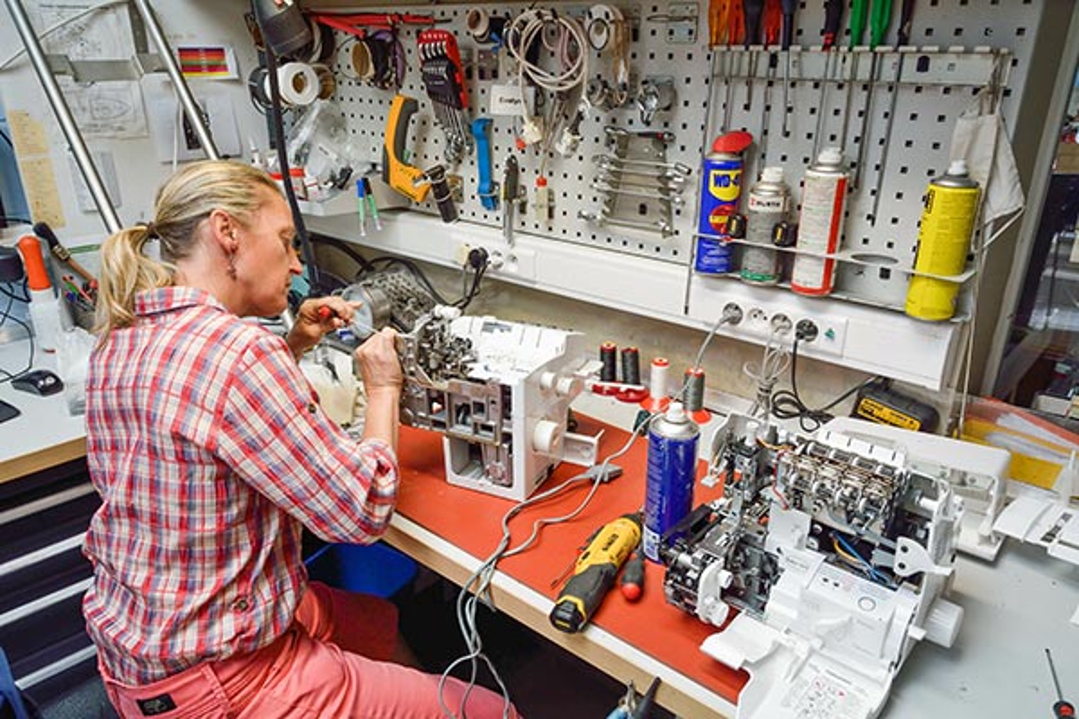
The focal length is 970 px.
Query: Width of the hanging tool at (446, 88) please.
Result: About 0.08 metres.
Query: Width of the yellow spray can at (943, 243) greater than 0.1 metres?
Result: No.
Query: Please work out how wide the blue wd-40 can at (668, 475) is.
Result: About 0.07 metres.
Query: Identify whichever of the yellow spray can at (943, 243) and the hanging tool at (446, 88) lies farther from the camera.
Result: The hanging tool.
